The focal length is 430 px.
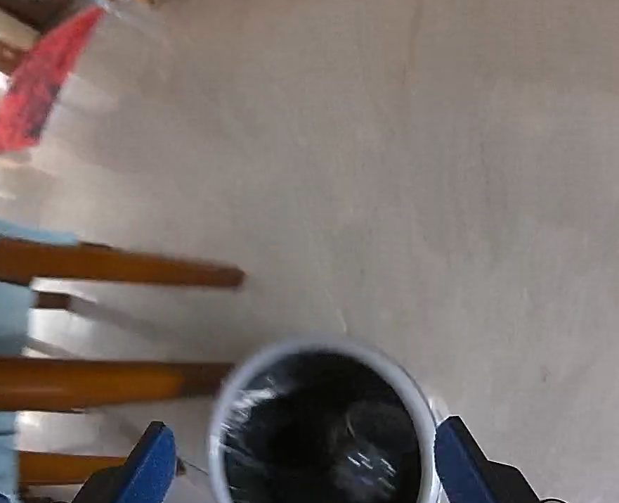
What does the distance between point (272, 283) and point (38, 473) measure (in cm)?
44.9

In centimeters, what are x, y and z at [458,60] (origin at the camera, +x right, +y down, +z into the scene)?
(23.7, -31.6, 62.6)

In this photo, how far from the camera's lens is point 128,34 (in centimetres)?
129.4

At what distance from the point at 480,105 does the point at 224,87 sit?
553 millimetres

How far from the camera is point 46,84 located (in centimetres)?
165.0

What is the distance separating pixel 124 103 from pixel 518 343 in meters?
1.158

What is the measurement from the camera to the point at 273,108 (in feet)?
2.619

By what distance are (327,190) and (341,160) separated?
0.056 m

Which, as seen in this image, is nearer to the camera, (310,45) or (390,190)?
(390,190)

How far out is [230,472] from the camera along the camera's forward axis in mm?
327

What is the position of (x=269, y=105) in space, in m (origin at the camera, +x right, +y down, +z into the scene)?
(-0.075, -0.284, 0.808)

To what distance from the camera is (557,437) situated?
1.419ft

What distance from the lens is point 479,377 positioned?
0.502 m

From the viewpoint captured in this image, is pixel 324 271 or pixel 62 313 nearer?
pixel 324 271

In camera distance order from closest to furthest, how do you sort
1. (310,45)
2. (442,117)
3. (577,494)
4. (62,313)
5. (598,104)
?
(577,494) → (598,104) → (442,117) → (310,45) → (62,313)

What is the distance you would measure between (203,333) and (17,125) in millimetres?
1781

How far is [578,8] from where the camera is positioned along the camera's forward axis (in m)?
0.530

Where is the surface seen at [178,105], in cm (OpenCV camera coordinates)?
(-31.0, -36.0, 97.4)

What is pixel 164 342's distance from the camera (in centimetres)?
78.6

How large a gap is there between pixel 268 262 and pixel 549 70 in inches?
21.41

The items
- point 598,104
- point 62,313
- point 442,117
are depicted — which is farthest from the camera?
point 62,313

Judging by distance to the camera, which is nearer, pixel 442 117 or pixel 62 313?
pixel 442 117

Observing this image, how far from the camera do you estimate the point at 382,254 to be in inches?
24.10
